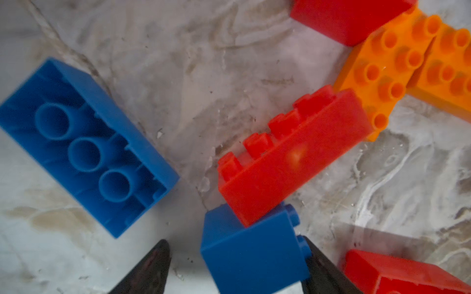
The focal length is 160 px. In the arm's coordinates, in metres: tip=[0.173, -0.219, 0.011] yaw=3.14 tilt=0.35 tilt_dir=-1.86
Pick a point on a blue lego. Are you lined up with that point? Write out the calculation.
Blue lego: pixel (61, 116)
Spot straight below the gripper: (230, 250)
Error right in the picture ≈ -0.071 m
Error up in the picture ≈ 0.069 m
Picture right, in the arm's axes = (cos(yaw), sin(yaw)) = (cos(3.14), sin(3.14)) = (-1.000, 0.002)
Picture up, in the arm's axes = (-sin(yaw), cos(yaw)) = (-0.002, -1.000)
Move = error right × picture right + error up × picture up = -0.071 × (-1.000, 0.002) + 0.069 × (-0.002, -1.000) = (0.071, -0.069) m
New position = tip + move = (0.173, -0.219) + (0.071, -0.069) = (0.244, -0.288) m
Length of the move = √(0.071² + (-0.069)²) = 0.099 m
Lined up (within 0.02 m)? 0.099 ≥ 0.02, so no
